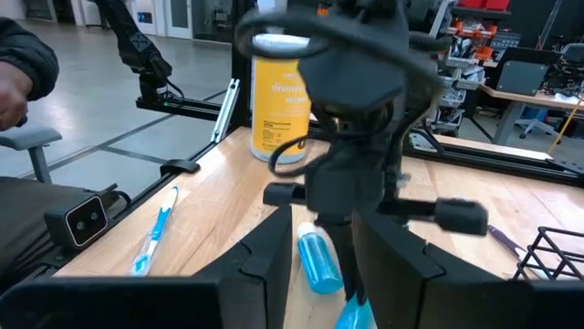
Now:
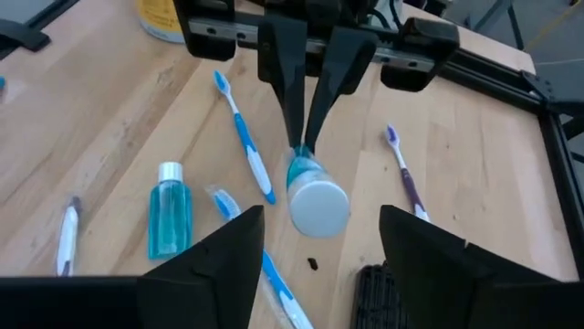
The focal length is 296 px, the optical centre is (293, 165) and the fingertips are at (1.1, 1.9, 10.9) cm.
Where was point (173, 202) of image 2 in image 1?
[318, 247]
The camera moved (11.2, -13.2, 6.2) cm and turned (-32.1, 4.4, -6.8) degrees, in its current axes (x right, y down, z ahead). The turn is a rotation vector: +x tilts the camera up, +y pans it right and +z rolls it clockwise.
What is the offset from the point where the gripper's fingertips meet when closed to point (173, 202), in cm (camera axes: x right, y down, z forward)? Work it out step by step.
Same point in image 1: (318, 247)
Lens distortion: small
Without the rotation = (318, 247) rotated by (32.1, -4.4, 6.8) degrees = (295, 78)
Parallax in y = 78 − 202 = -124 px
Pixels from centre = 78 − 165 = -87 px
Depth = (focal length × move down − pixels from centre × move ahead) / parallax = (296 × (-13.2) − (-87) × 6.2) / (-124) = (-3907.2 − (-539.4)) / (-124) = -3367.8 / (-124) = 27.2 cm
Right of the camera = (x − centre x) × depth / focal length = (173 − 293) × 27.2 / 296 = -11.0 cm
Down from the camera = (y − centre y) × depth / focal length = (202 − 165) × 27.2 / 296 = 3.4 cm
Offset = (right, down, depth) − fingertips = (-11.0, 3.4, 27.2) − (1.1, 1.9, 10.9) = (-12.1, 1.5, 16.3) cm
Between the fingers? no
